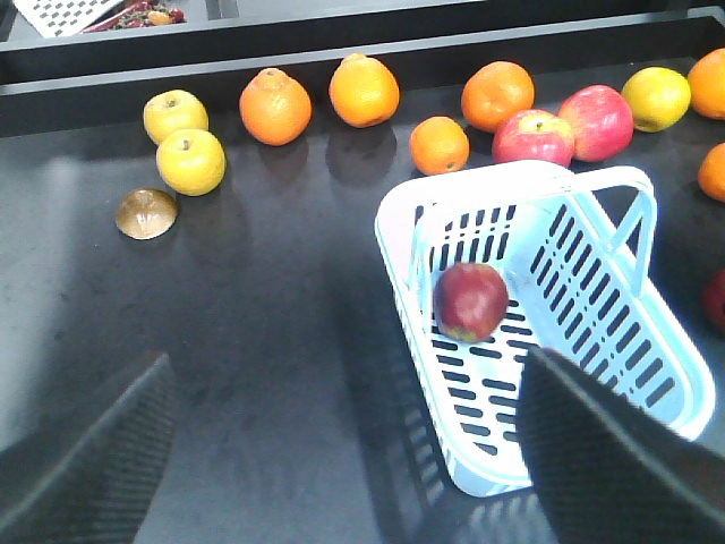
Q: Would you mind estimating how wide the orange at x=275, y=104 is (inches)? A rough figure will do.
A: 4 inches
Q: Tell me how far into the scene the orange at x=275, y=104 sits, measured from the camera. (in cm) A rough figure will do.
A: 71 centimeters
